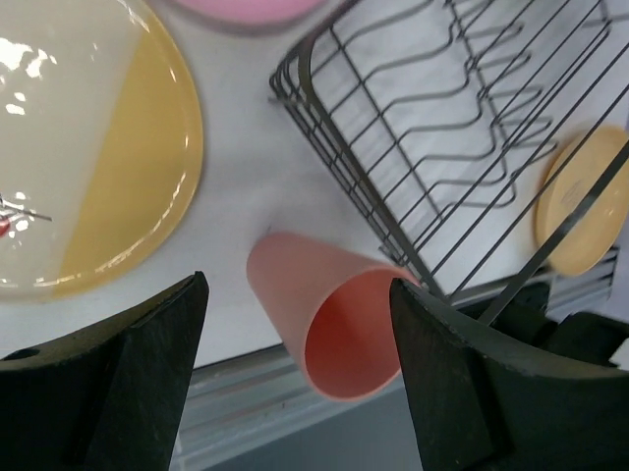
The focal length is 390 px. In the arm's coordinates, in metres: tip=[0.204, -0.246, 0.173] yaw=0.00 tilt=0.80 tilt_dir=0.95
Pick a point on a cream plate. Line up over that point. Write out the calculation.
Cream plate: at (101, 131)
Where the gripper would land: (194, 212)
Error right in the picture ≈ -0.055 m
Error up in the picture ≈ 0.057 m
Picture right, in the arm's axes = (cos(yaw), sin(yaw)) = (cos(0.00), sin(0.00)) = (1.000, 0.000)
Picture up, in the arm's axes = (-sin(yaw), cos(yaw)) = (0.000, 1.000)
Move = error right × picture right + error up × picture up = -0.055 × (1.000, 0.000) + 0.057 × (0.000, 1.000) = (-0.055, 0.057) m
Goal = tip + move = (0.204, -0.246) + (-0.055, 0.057) = (0.149, -0.189) m
Length of the move = √((-0.055)² + 0.057²) = 0.079 m
Lined up already (within 0.02 m)? 0.079 ≥ 0.02, so no
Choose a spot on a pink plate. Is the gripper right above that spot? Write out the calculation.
Pink plate: at (267, 17)
Where the gripper would land: (194, 212)
Error right in the picture ≈ 0.052 m
Error up in the picture ≈ 0.134 m
Picture right, in the arm's axes = (cos(yaw), sin(yaw)) = (cos(0.00), sin(0.00)) = (1.000, 0.000)
Picture up, in the arm's axes = (-sin(yaw), cos(yaw)) = (0.000, 1.000)
Move = error right × picture right + error up × picture up = 0.052 × (1.000, 0.000) + 0.134 × (0.000, 1.000) = (0.052, 0.134) m
Goal = tip + move = (0.204, -0.246) + (0.052, 0.134) = (0.256, -0.112) m
Length of the move = √(0.052² + 0.134²) = 0.144 m
Lined up (within 0.02 m)? 0.144 ≥ 0.02, so no
